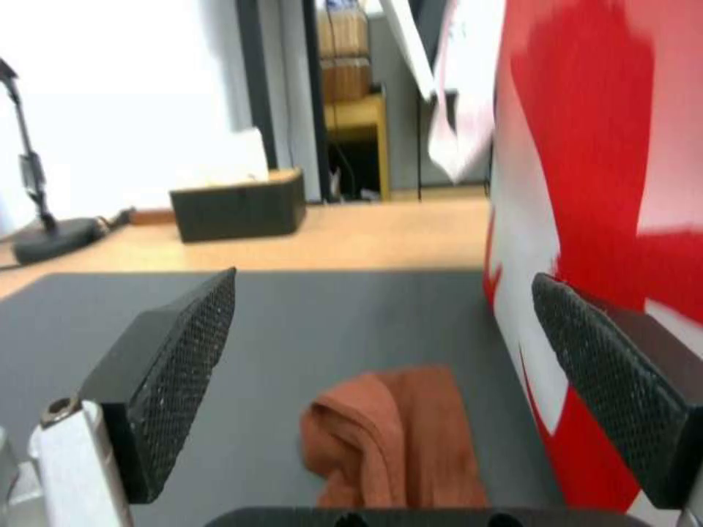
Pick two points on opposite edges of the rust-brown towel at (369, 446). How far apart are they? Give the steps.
Physical size ≈ 12.2 cm
Endpoints: (303, 455), (470, 434)
Apparent size = √((470 − 303)² + (455 − 434)²) = 168 px
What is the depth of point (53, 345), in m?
0.453
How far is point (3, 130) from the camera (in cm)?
96.1
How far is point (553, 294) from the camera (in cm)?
11.3
